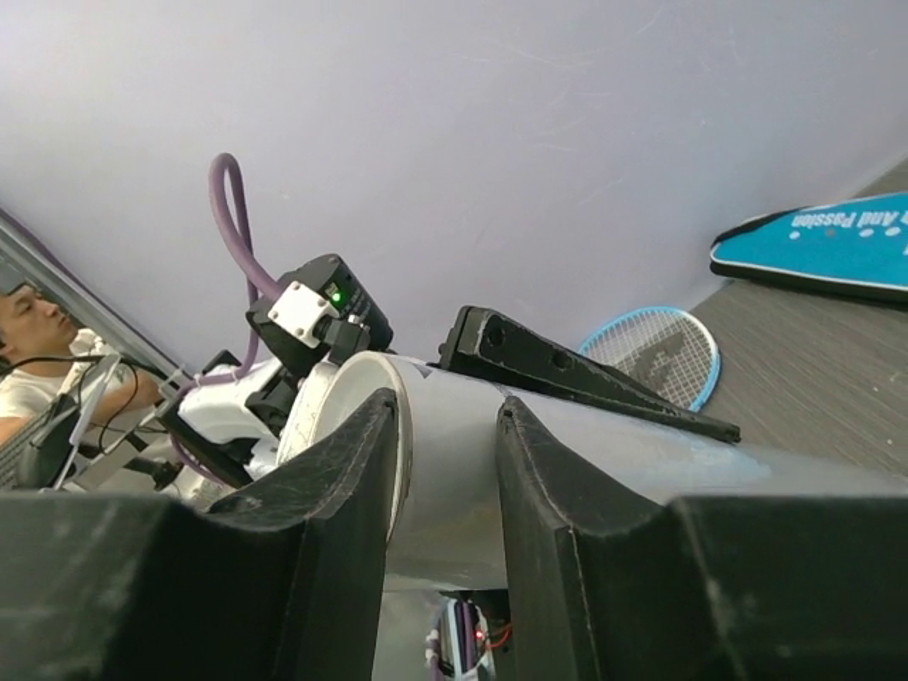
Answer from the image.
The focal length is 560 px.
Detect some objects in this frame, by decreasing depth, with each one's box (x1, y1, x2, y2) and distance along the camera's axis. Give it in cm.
blue badminton racket: [579, 306, 721, 411], 64.4 cm
blue racket bag: [711, 193, 908, 305], 55.6 cm

